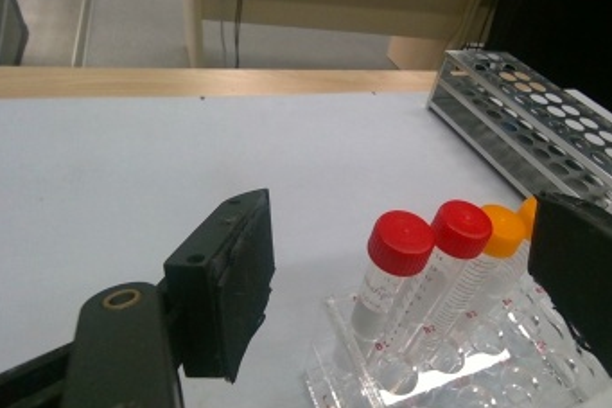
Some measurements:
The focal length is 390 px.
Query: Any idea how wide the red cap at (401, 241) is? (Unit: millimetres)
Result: 19 mm wide.
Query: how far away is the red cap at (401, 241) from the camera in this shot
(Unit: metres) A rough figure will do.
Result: Depth: 0.12 m.
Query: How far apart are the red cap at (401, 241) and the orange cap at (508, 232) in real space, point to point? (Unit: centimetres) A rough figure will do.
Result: My estimate is 5 cm.
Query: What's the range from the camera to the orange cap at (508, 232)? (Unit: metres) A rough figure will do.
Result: It's roughly 0.15 m from the lens.
